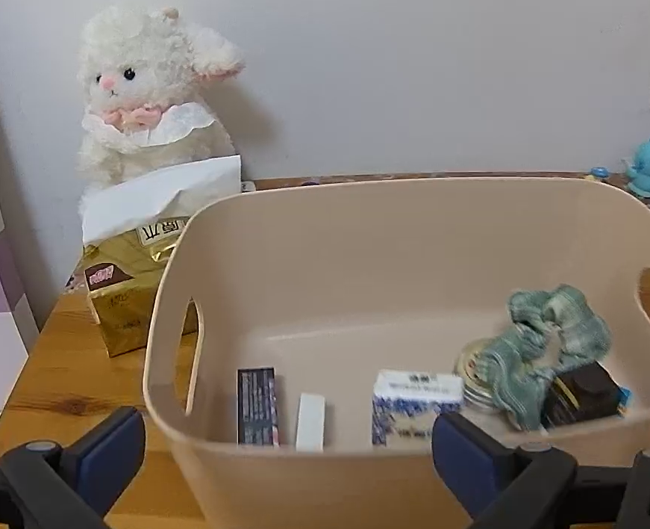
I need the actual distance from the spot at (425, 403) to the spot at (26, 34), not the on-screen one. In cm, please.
Approximately 54.9 centimeters
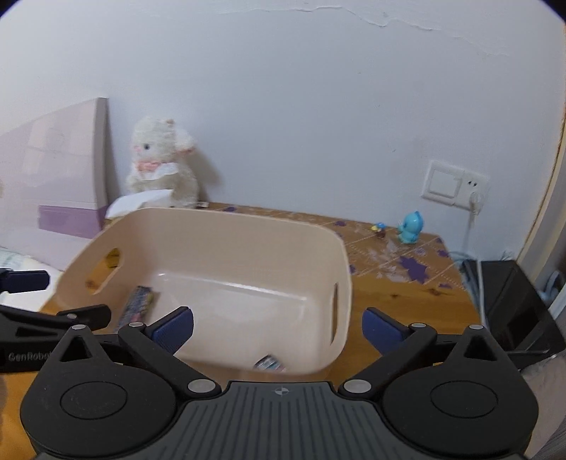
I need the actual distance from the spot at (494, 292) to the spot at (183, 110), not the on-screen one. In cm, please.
Approximately 80.6 centimeters
